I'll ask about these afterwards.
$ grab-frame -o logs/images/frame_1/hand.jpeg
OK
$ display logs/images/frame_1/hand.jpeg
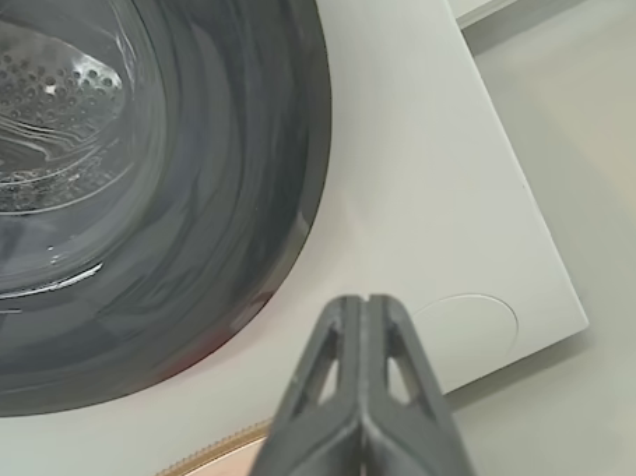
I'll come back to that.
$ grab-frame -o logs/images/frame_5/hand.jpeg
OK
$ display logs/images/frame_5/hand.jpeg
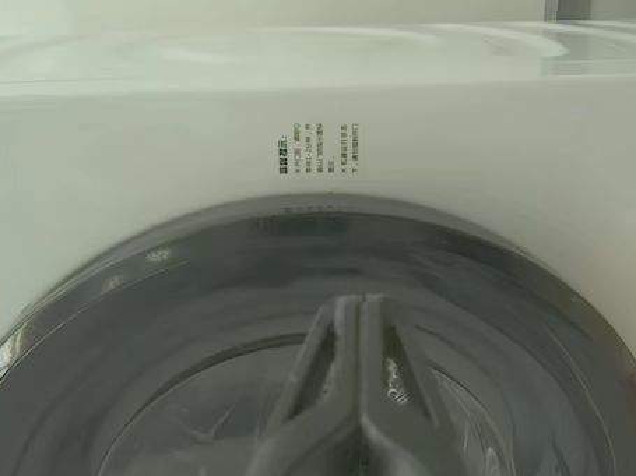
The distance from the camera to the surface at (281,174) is 414 mm.
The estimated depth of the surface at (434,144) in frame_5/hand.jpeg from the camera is 412 mm.
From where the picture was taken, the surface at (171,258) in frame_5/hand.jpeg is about 398 mm away.
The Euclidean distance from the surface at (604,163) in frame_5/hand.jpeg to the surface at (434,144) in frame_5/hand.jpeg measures 109 mm.
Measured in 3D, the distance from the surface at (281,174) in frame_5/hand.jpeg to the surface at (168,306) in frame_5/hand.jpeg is 102 mm.
